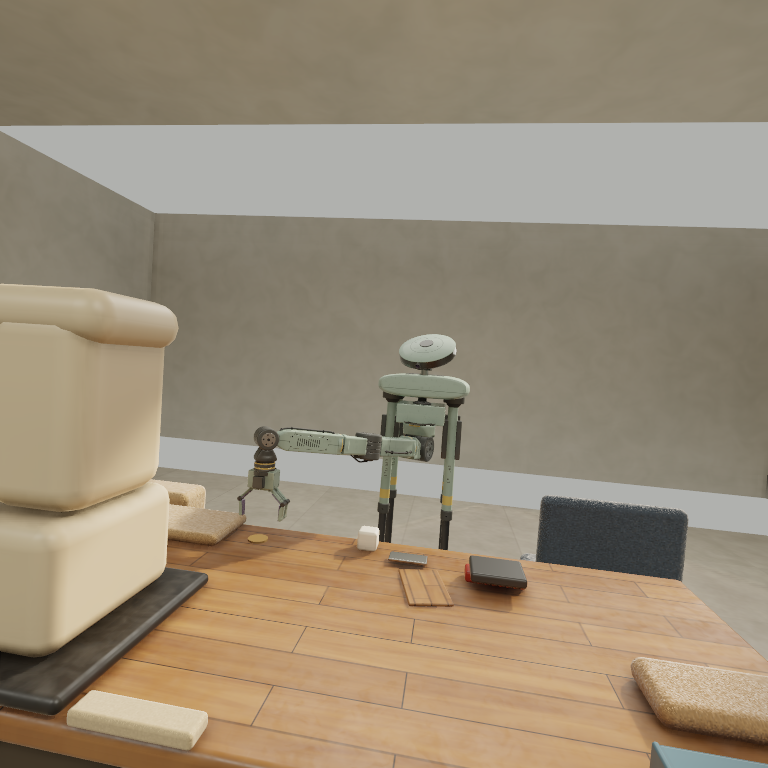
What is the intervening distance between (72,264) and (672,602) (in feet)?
21.467

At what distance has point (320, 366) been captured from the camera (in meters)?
6.542

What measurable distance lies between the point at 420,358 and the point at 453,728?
51.67 inches

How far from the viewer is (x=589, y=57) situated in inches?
110.71

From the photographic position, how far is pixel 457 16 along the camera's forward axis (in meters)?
2.562

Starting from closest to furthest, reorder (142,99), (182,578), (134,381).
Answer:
(134,381) < (182,578) < (142,99)

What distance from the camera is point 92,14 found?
9.028 ft

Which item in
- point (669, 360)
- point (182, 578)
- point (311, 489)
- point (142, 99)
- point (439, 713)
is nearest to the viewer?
point (439, 713)

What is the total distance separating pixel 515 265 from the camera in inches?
240.31

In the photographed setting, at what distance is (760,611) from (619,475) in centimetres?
332.8

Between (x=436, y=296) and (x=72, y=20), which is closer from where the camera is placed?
(x=72, y=20)

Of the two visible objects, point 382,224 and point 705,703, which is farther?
point 382,224

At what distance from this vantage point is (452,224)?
20.368ft

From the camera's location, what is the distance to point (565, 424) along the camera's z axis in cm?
607.3

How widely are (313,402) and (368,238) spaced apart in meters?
2.475

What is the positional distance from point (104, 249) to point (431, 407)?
591.6cm

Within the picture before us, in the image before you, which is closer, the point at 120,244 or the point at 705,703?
the point at 705,703

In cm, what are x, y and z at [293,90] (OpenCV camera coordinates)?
(-68.0, -220.4, 338.2)

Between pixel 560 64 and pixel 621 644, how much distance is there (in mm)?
3304

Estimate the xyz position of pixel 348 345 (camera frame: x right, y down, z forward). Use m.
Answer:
(-0.510, -0.553, 6.472)

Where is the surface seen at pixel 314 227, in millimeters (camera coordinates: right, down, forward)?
(-1002, -2255, 6491)

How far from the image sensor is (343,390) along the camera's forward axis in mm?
6503

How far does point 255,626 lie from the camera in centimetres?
94.0
